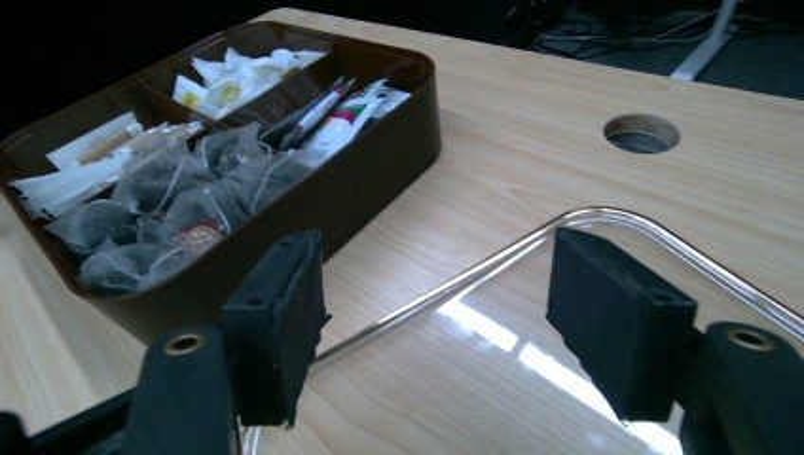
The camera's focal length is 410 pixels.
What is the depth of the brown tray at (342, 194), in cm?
23.5
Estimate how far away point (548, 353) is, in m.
0.20
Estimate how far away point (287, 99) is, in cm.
33.5
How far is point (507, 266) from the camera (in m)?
0.24
